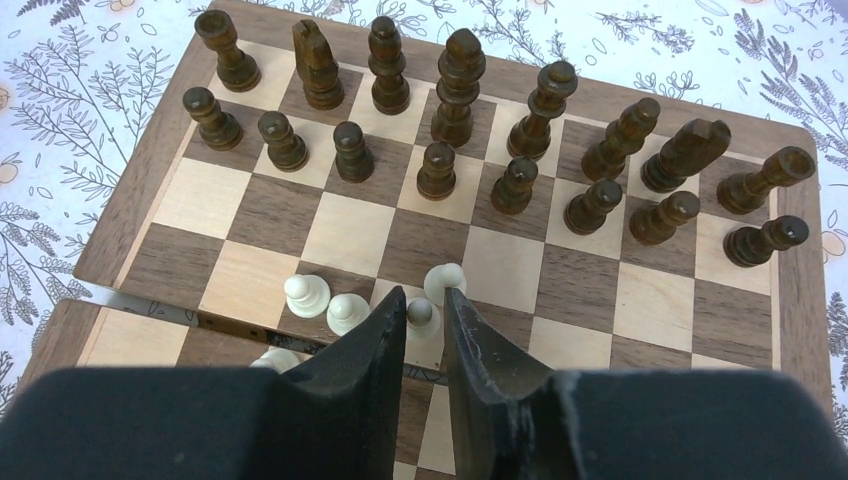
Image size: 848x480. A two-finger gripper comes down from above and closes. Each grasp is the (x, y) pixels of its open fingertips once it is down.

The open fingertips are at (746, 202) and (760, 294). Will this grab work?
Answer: No

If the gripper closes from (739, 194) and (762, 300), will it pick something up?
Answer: No

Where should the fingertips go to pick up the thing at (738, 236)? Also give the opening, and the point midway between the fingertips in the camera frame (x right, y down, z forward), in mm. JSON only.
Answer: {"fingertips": [[702, 248], [803, 247]], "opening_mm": 42, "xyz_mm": [128, 1, 169]}

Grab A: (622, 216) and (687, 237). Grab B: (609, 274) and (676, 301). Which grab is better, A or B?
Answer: A

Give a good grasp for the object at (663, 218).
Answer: [[620, 211], [690, 235]]

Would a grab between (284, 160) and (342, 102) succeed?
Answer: No

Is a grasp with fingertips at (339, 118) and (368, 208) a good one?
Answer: Yes

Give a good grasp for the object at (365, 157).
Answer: [[328, 135], [382, 188]]

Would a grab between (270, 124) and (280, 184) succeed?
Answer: Yes

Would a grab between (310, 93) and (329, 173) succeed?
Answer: No

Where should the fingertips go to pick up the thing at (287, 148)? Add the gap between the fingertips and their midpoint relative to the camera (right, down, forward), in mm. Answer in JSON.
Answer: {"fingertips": [[257, 177], [318, 124]], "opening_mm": 33, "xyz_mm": [-56, -38, 174]}

